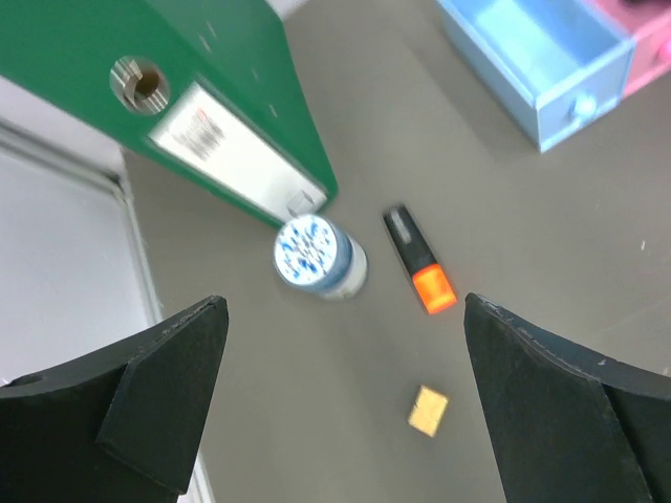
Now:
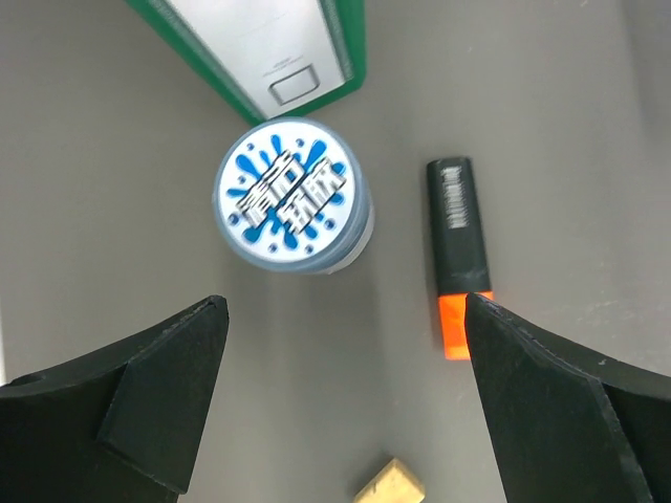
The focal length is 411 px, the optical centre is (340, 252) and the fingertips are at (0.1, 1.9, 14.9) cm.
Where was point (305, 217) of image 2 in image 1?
[317, 258]
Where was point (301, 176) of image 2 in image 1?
[310, 241]
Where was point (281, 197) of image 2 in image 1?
[304, 253]
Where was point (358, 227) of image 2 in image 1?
[345, 254]
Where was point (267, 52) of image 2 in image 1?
[277, 192]
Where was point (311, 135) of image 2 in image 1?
[310, 222]
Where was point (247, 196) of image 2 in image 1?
[289, 258]
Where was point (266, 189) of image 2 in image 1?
[297, 252]
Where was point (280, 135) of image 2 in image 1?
[296, 227]
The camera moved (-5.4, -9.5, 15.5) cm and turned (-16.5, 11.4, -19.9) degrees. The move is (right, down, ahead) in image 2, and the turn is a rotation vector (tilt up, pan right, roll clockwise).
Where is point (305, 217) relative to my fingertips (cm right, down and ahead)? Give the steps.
Same point in image 1: (317, 258)
Lens distortion: small
Corrected for the turn = (317, 258) rotated by (16.5, -11.4, 19.9) degrees = (252, 113)
Shift in y = 113 − 217 = -104 px
Pixels from centre = 113 − 252 = -139 px
Depth = (focal length × move down − pixels from centre × move ahead) ÷ shift = (411 × (-9.5) − (-139) × 15.5) ÷ (-104) = (-3904.5 − (-2154.5)) ÷ (-104) = -1750 ÷ (-104) = 16.8 cm
Right of the camera = (x − centre x) × depth ÷ focal length = (305 − 340) × 16.8 ÷ 411 = -1.4 cm
Down from the camera = (y − centre y) × depth ÷ focal length = (217 − 252) × 16.8 ÷ 411 = -1.4 cm
Offset = (right, down, depth) − fingertips = (-1.4, -1.4, 16.8) − (0.1, 1.9, 14.9) = (-1.5, -3.3, 1.9) cm
Is that point where the fingertips would close? no
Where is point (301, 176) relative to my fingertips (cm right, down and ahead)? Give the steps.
Same point in image 1: (310, 241)
Lens distortion: small
Corrected for the turn = (310, 241) rotated by (16.5, -11.4, 19.9) degrees = (250, 92)
Shift in y = 92 − 176 = -84 px
Pixels from centre = 92 − 252 = -160 px
Depth = (focal length × move down − pixels from centre × move ahead) ÷ shift = (411 × (-9.5) − (-160) × 15.5) ÷ (-84) = (-3904.5 − (-2480)) ÷ (-84) = -1424.5 ÷ (-84) = 17.0 cm
Right of the camera = (x − centre x) × depth ÷ focal length = (301 − 340) × 17.0 ÷ 411 = -1.6 cm
Down from the camera = (y − centre y) × depth ÷ focal length = (176 − 252) × 17.0 ÷ 411 = -3.1 cm
Offset = (right, down, depth) − fingertips = (-1.6, -3.1, 17.0) − (0.1, 1.9, 14.9) = (-1.7, -5.0, 2.1) cm
Is that point where the fingertips would close? no
